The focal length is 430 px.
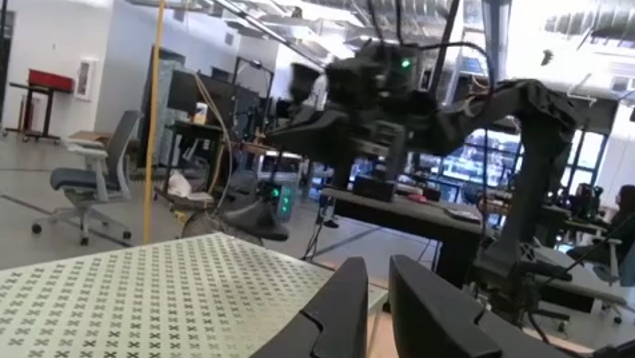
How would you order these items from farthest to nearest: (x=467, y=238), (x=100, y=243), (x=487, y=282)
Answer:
1. (x=100, y=243)
2. (x=467, y=238)
3. (x=487, y=282)

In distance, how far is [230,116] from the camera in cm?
479.7

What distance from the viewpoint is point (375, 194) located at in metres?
1.178

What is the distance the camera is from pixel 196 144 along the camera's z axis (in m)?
5.006

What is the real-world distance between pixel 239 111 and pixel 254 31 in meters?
1.151

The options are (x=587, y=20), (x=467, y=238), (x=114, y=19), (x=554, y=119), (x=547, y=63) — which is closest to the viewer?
(x=554, y=119)

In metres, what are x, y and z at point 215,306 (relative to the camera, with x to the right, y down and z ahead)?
(-0.076, 0.096, 0.323)

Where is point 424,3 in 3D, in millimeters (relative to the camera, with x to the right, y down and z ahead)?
(1048, -1705, 4218)

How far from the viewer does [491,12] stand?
361.8cm

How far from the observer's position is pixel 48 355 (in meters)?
0.221

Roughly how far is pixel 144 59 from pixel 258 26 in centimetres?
154.7

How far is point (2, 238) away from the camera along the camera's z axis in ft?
9.418

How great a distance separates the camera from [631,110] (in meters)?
4.602

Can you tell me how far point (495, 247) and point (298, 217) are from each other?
4.613 meters

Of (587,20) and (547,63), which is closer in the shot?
(587,20)

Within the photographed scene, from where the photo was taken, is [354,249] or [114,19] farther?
[114,19]

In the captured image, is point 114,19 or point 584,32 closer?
point 584,32

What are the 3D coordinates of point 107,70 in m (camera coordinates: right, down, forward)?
(-2.600, -1.344, 5.476)

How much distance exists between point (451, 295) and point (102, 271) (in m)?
0.328

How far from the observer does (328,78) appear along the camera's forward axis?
1.563 ft

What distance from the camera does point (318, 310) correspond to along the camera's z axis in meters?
0.074

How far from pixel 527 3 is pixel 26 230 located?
4.440m

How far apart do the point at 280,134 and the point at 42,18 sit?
6418 mm
